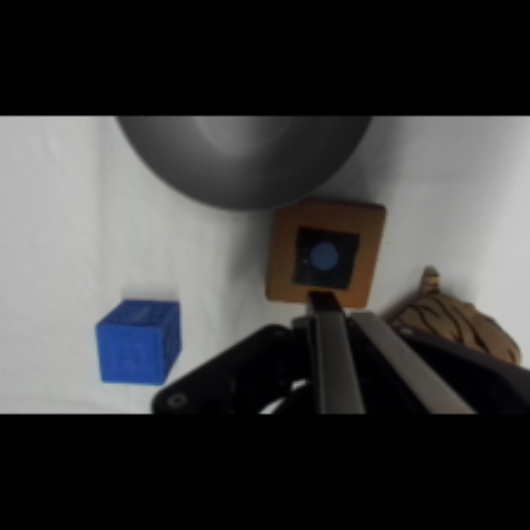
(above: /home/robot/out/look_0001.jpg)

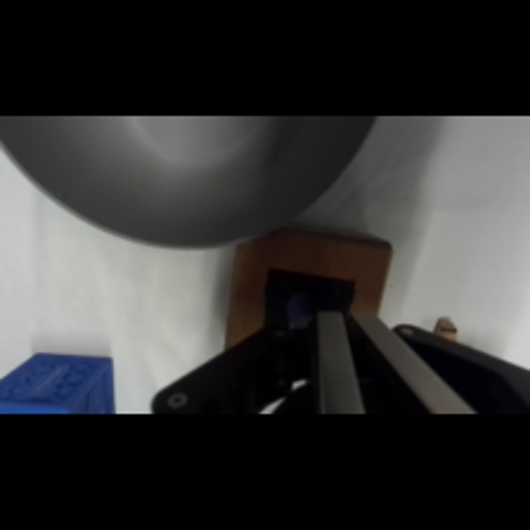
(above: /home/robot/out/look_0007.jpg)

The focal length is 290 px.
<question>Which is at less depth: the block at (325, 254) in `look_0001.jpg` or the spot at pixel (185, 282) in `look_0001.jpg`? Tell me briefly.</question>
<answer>Going with the block at (325, 254) in `look_0001.jpg`.</answer>
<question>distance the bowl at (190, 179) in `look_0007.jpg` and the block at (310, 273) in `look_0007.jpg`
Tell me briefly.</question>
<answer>That's roughly 9.5 centimetres.</answer>
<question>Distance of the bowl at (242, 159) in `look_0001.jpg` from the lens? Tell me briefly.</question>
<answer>The camera is 25.0 centimetres from the bowl at (242, 159) in `look_0001.jpg`.</answer>
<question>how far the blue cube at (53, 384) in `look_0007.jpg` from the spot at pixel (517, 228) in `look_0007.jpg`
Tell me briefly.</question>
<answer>Roughly 33.2 centimetres in a straight line.</answer>
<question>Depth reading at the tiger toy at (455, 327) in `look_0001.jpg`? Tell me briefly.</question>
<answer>24.2 centimetres, roughly.</answer>
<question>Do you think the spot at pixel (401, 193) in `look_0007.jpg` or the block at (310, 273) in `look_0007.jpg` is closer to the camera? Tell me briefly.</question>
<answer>The block at (310, 273) in `look_0007.jpg` is closer to the camera.</answer>
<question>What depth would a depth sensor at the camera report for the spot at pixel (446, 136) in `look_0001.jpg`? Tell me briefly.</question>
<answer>Roughly 25.0 centimetres.</answer>
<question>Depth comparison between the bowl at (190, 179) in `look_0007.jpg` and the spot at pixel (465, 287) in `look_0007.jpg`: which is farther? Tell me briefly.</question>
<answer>The more distant is the spot at pixel (465, 287) in `look_0007.jpg`.</answer>
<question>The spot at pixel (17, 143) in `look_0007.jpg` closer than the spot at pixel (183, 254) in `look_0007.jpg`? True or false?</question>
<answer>true</answer>
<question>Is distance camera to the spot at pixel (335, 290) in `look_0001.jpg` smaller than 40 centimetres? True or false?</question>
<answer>true</answer>
